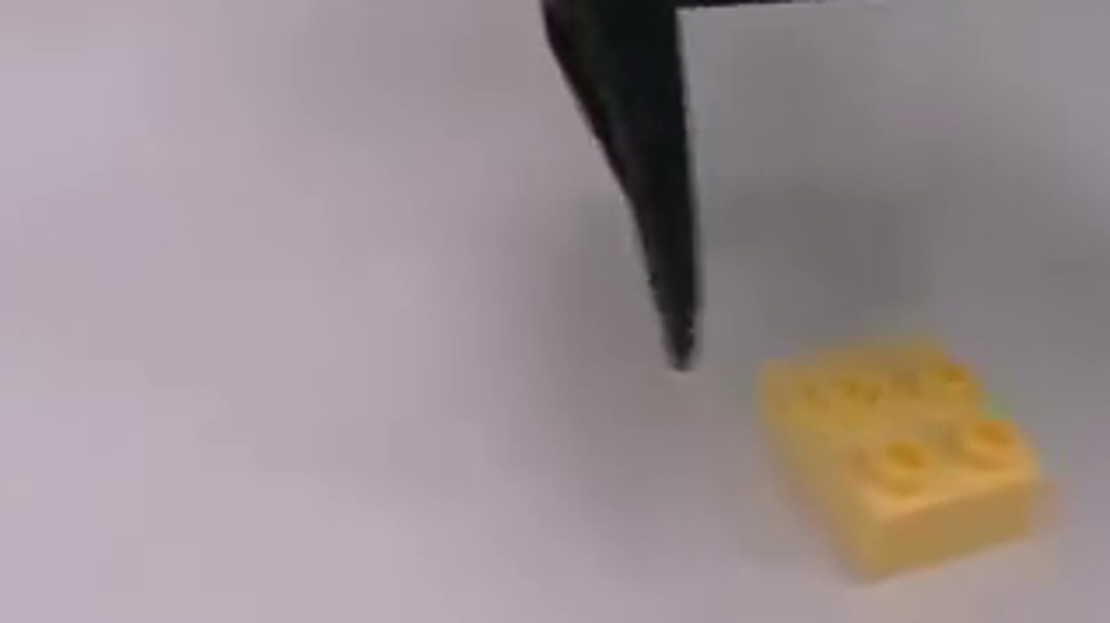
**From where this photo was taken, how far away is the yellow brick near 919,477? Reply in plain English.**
Looks like 0.234 meters.

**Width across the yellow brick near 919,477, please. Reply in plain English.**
About 0.038 meters across.

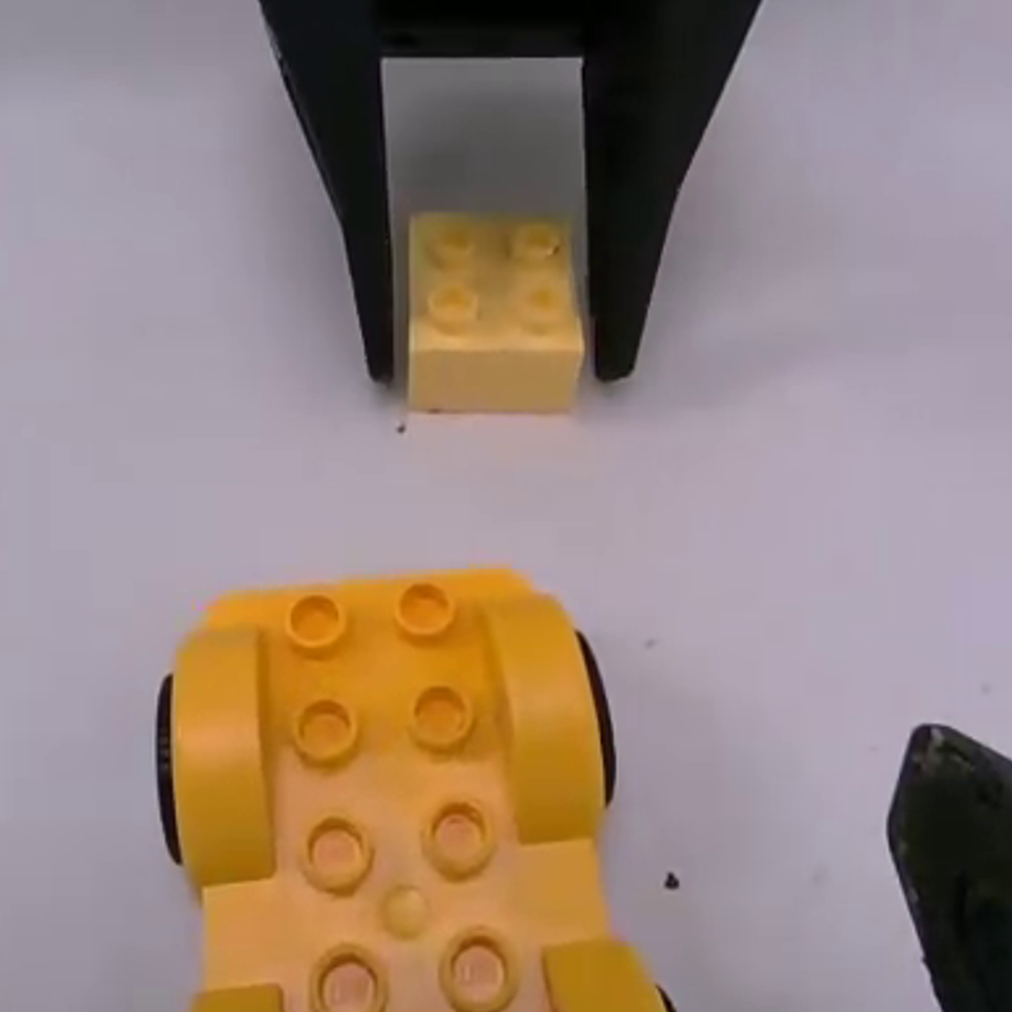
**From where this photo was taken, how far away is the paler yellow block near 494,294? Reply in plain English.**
Looks like 0.193 meters.

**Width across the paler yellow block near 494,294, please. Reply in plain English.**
About 0.031 meters across.

